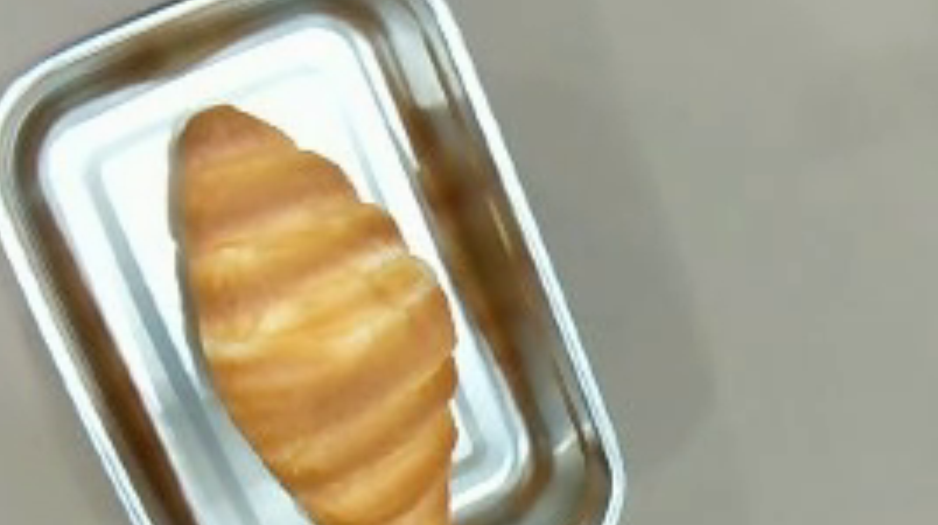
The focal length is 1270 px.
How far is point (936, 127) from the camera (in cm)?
43.8
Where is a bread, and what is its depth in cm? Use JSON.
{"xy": [323, 330], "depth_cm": 32.8}
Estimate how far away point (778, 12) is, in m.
0.411
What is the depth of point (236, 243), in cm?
32.8
